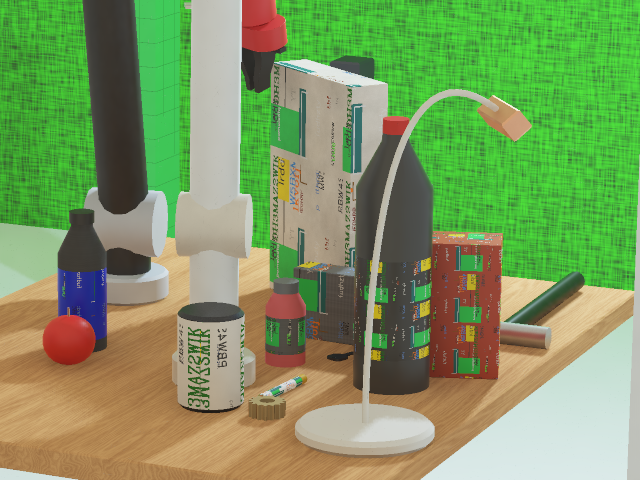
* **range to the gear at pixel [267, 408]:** 10.1 feet
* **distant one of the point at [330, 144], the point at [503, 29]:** the point at [503, 29]
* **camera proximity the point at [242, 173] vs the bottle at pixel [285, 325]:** the bottle at pixel [285, 325]
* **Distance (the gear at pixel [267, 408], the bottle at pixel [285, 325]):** 0.7 feet
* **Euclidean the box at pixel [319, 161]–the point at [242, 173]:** 10.5 feet
